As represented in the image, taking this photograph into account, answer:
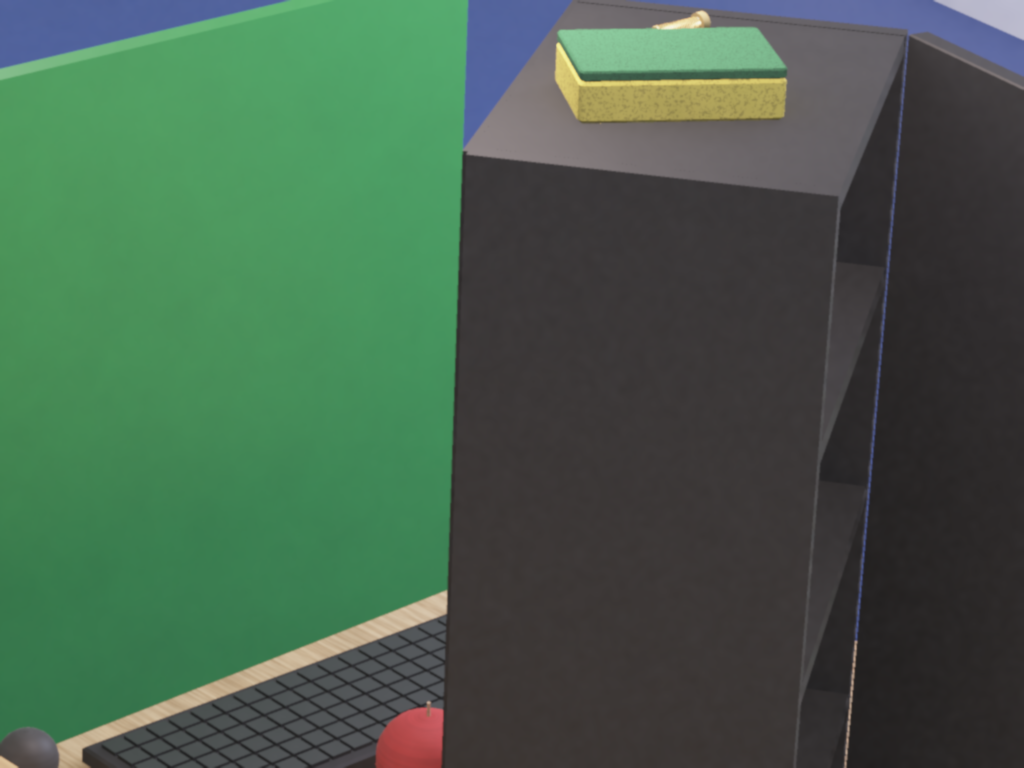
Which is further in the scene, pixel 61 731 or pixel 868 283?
pixel 61 731

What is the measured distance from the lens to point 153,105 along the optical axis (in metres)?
2.591

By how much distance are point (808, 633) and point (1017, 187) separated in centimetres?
27.8

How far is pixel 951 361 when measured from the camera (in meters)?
2.079

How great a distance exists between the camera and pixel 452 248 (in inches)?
112.80

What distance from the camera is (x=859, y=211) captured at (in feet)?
6.899

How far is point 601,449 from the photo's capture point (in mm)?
1885

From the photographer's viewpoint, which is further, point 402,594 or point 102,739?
point 402,594

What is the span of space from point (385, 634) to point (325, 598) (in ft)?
0.914

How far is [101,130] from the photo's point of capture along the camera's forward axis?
256.3 centimetres

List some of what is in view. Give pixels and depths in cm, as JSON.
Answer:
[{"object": "sponge", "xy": [670, 75], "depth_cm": 188.6}]

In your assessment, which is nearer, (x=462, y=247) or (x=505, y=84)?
(x=462, y=247)

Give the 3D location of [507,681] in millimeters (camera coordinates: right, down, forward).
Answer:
(-2, 164, 1952)

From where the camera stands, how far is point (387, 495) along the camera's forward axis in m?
2.903

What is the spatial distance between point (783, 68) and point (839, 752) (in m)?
0.536

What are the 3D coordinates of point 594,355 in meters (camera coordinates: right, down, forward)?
(0.044, -0.015, 1.865)

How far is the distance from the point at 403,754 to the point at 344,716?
0.120 meters

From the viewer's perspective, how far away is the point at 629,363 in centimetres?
186.2
